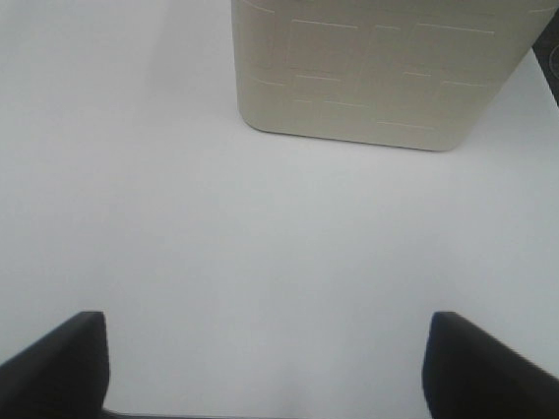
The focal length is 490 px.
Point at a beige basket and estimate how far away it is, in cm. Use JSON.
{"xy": [385, 69], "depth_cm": 38.1}
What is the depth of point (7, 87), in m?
0.50
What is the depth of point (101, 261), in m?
0.39
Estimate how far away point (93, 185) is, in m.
0.43
